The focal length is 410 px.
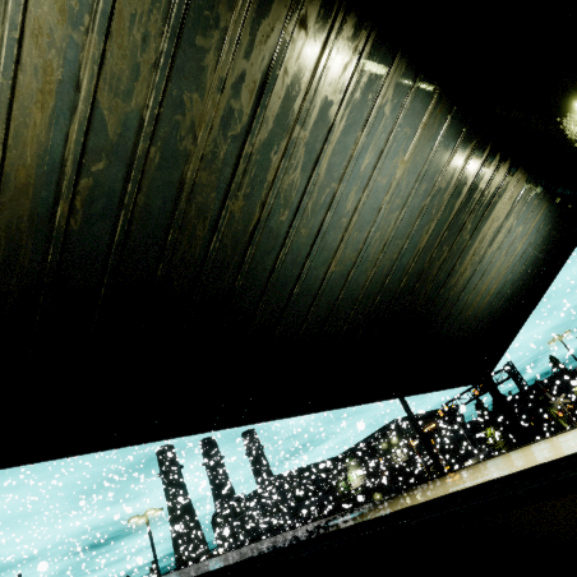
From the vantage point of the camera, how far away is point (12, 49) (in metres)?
3.01

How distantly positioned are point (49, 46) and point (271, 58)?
1788mm

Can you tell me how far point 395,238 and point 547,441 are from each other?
3483mm

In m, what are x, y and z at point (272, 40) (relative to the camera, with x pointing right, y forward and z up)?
(-0.12, 3.92, 2.22)

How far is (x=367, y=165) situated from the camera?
529 centimetres

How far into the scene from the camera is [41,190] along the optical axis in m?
3.46

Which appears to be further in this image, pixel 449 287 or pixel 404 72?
pixel 449 287

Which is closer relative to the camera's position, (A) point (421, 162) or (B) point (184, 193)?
(B) point (184, 193)

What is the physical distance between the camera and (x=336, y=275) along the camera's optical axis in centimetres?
598

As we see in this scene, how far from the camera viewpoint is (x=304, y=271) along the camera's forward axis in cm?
557

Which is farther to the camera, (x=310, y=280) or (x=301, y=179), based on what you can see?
(x=310, y=280)

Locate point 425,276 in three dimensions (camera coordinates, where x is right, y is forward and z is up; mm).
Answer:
(2578, 7458, 212)

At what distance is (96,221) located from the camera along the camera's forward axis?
3.79 m

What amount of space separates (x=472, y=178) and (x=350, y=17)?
365 centimetres

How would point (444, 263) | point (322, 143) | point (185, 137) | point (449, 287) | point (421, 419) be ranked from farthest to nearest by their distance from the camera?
point (421, 419)
point (449, 287)
point (444, 263)
point (322, 143)
point (185, 137)

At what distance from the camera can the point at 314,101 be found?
4.44 meters

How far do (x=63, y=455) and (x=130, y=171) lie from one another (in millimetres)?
3320

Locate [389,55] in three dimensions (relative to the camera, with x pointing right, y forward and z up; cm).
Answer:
(115, 470, 257)

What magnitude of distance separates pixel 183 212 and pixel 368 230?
9.12 feet

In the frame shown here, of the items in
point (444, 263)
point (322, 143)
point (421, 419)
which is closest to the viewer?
point (322, 143)

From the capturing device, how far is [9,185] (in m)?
3.34

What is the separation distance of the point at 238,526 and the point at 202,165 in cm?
8522

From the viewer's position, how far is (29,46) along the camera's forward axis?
3.05m
